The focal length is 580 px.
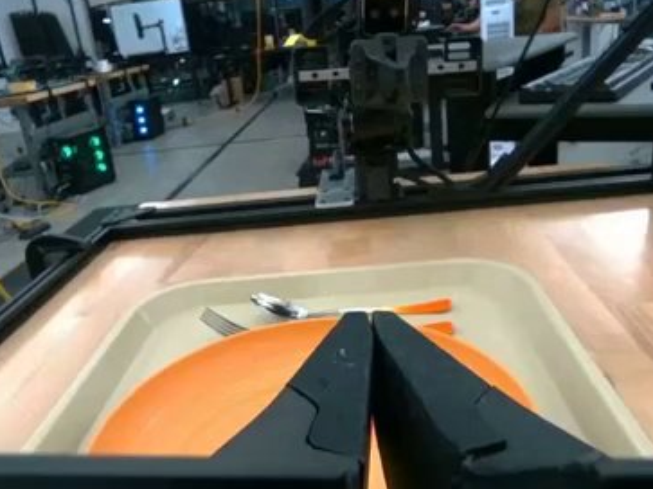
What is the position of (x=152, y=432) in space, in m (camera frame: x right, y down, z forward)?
(-0.109, 0.118, 0.361)

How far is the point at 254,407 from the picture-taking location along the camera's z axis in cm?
39.2

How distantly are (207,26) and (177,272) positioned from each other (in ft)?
19.050

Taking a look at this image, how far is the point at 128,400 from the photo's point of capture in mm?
367

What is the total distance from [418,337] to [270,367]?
0.341 m

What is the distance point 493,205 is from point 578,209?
102 millimetres

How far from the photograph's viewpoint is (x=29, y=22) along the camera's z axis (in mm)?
4872

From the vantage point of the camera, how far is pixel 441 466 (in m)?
0.063

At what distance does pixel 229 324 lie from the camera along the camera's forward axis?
52.7 centimetres

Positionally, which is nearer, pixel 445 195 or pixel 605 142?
pixel 445 195

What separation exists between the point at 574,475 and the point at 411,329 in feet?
0.200

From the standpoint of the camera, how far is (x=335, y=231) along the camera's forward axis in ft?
2.450

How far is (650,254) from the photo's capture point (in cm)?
57.4

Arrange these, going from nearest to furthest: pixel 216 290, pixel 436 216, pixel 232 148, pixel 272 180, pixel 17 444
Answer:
pixel 17 444 < pixel 216 290 < pixel 436 216 < pixel 272 180 < pixel 232 148

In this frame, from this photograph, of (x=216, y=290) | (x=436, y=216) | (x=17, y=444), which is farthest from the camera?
(x=436, y=216)

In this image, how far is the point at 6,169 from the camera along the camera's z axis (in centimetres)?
504.8

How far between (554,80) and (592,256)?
0.636 metres

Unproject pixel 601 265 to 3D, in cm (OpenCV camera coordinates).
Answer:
(26.4, 2.0, 56.4)

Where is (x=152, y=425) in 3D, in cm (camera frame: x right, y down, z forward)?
(-11.0, 11.4, 36.4)

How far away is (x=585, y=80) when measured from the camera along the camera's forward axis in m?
0.750

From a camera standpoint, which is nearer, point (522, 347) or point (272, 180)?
point (522, 347)

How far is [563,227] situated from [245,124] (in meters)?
5.394

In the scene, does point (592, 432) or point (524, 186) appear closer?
point (592, 432)
